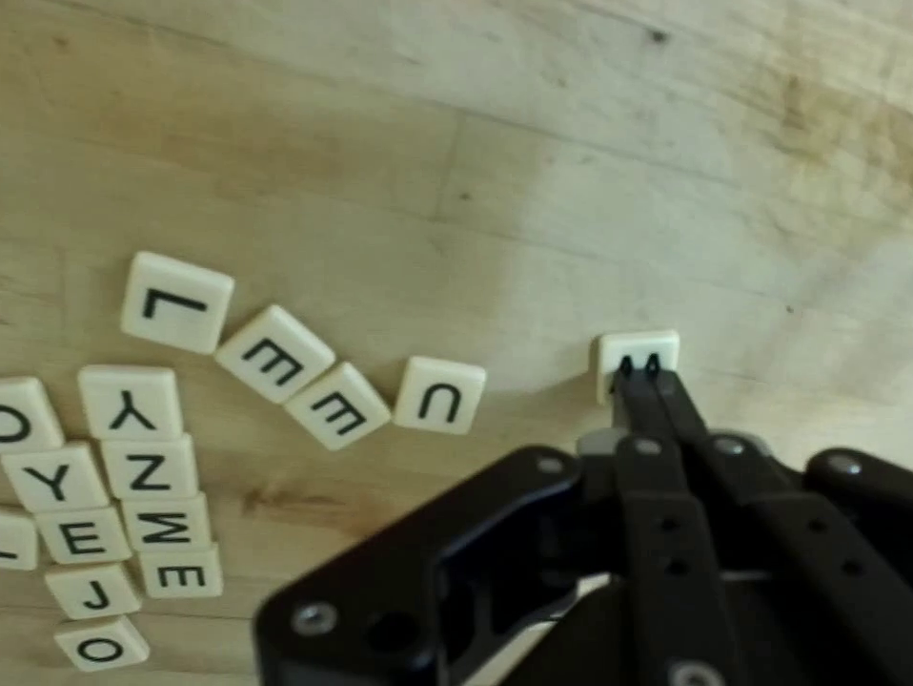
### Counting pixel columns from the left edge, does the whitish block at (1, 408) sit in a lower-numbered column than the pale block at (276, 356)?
yes

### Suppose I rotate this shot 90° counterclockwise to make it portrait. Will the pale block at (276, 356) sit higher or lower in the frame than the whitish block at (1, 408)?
higher

